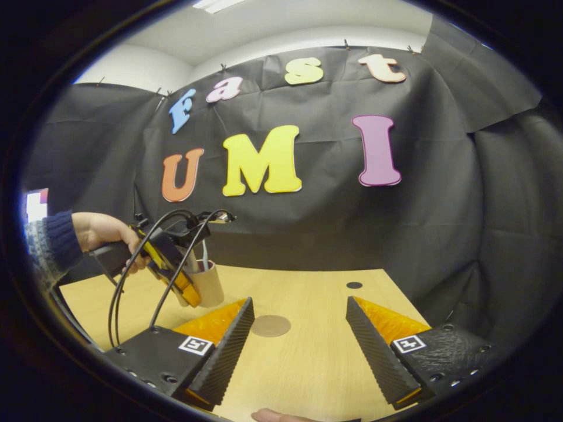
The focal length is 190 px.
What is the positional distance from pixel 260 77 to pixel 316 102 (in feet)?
1.392

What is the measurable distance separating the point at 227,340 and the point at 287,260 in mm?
687

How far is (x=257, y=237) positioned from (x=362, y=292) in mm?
473

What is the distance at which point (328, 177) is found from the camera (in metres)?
0.666

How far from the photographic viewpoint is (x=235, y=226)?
796mm

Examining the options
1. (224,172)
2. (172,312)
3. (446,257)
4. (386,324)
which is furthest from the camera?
(224,172)

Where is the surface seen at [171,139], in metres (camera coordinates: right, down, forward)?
(-0.718, -0.516, 0.979)

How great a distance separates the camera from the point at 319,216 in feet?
2.265

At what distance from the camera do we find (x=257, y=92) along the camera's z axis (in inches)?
31.52

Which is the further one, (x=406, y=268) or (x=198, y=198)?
(x=198, y=198)

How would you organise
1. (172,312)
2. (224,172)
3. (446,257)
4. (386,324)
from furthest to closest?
(224,172) > (446,257) > (172,312) > (386,324)

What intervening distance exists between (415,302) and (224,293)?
761 millimetres

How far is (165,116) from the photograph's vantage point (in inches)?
40.04

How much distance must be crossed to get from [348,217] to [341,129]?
1.280 feet

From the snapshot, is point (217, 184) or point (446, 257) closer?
point (446, 257)

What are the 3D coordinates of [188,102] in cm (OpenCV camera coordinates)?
(-65.6, -83.4, 96.0)

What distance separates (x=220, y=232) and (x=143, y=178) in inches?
30.68

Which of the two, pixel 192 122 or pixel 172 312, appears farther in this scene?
pixel 192 122

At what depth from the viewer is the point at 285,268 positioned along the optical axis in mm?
754

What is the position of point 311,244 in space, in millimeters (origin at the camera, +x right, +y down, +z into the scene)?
(117, 150, 715)

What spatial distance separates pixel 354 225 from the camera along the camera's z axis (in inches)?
25.79

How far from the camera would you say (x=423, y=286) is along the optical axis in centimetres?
54.7

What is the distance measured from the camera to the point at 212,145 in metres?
0.865
